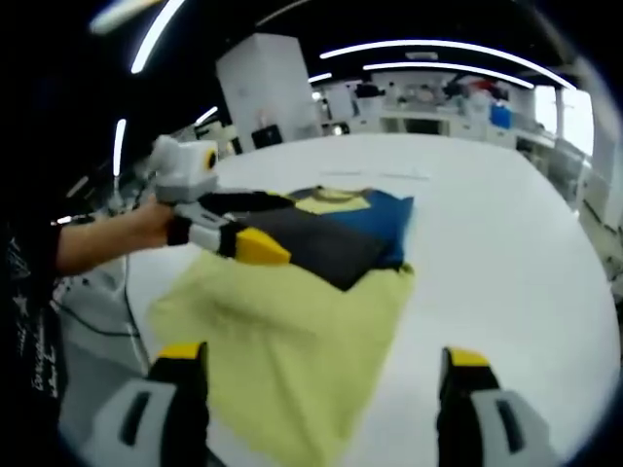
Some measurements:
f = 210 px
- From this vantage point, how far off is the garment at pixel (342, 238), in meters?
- roughly 0.288m
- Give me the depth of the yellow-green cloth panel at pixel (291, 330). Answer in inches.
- roughly 7.8in
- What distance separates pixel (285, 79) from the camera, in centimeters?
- roughly 209.2cm
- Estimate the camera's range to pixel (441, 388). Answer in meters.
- roughly 0.069m
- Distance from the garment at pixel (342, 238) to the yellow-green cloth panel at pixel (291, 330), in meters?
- roughly 0.146m
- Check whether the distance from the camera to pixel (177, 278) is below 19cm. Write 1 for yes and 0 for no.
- 0
